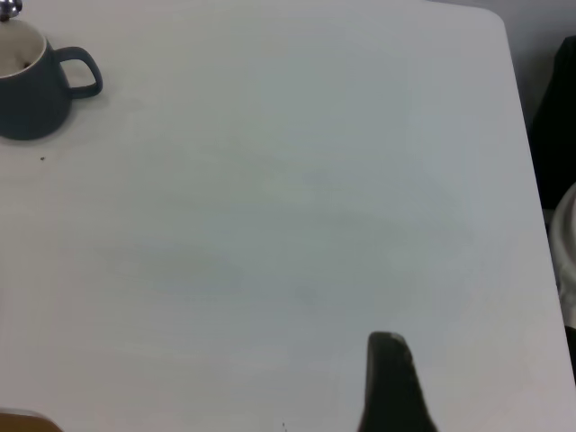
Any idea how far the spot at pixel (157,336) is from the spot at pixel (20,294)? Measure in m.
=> About 0.126 meters.
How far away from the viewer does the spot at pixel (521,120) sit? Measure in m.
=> About 0.624 meters.
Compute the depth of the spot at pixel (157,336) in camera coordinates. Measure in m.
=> About 0.469 meters.
